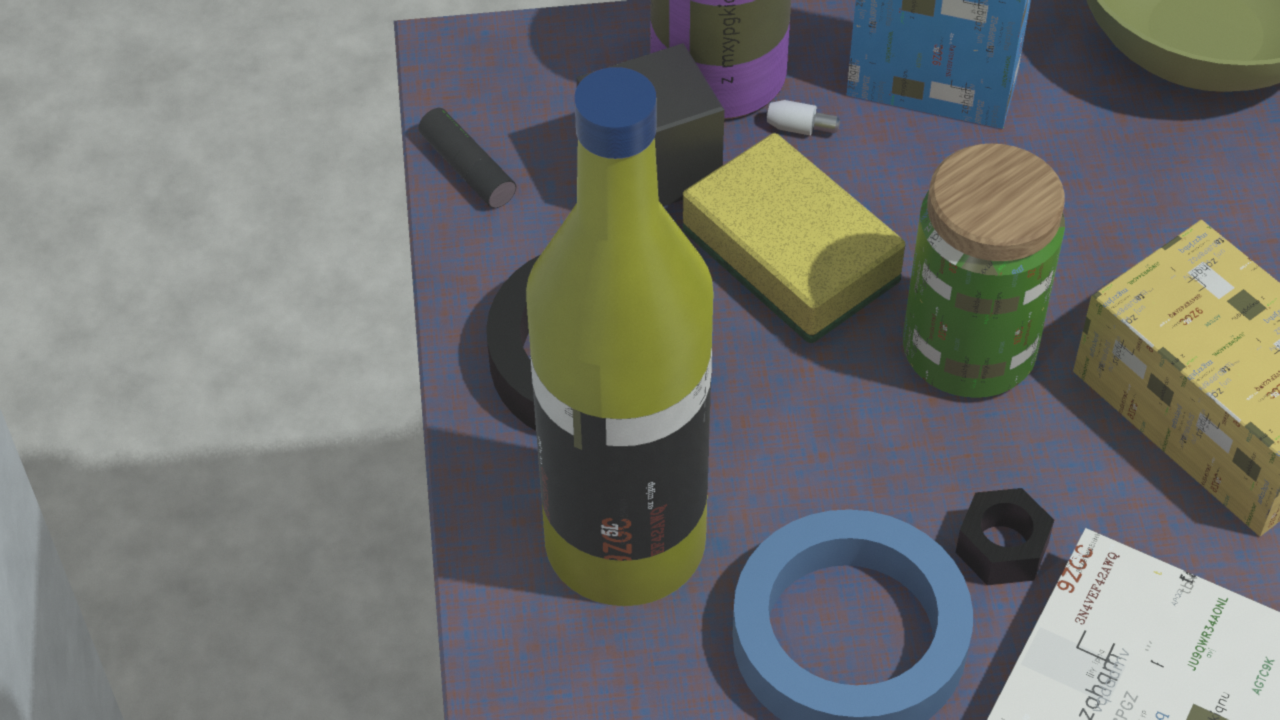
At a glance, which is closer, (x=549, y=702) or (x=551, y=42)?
(x=549, y=702)

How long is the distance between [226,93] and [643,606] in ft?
4.953

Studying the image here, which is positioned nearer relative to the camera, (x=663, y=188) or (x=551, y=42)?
(x=663, y=188)

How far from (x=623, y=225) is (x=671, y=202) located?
329 mm

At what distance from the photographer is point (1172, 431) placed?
1.097m

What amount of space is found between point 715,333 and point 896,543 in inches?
6.38

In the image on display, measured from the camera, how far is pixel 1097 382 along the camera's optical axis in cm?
112.9

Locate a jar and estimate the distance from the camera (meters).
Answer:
(983, 269), 1.050 meters

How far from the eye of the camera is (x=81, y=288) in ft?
7.537

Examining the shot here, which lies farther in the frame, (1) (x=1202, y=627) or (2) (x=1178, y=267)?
(2) (x=1178, y=267)

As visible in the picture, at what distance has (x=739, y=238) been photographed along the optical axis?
3.787 ft

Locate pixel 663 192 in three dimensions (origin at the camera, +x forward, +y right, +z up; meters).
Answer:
(1.197, 0.012, 0.087)

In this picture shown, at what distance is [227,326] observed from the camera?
2268 mm

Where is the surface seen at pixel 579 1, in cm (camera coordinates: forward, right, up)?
(253.1, -6.6, 39.3)

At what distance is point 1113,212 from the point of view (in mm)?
1203

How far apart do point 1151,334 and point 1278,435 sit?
0.076 meters

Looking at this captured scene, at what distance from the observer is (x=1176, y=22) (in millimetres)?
1280

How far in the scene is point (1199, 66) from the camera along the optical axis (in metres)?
1.194
